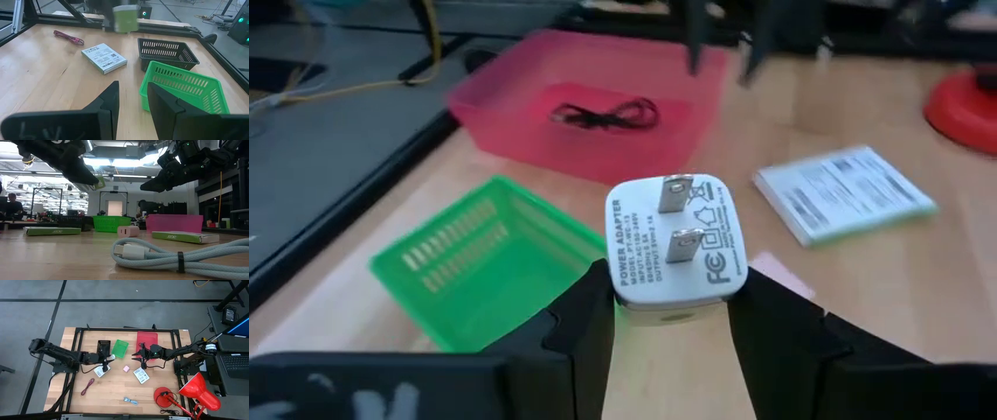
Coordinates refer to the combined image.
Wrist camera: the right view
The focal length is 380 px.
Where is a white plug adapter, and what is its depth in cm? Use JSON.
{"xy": [677, 243], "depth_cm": 8.0}
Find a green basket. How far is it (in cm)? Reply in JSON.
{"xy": [488, 270], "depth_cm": 30.7}
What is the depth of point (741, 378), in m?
0.235
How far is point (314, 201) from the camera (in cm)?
165.2
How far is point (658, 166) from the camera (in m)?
0.327
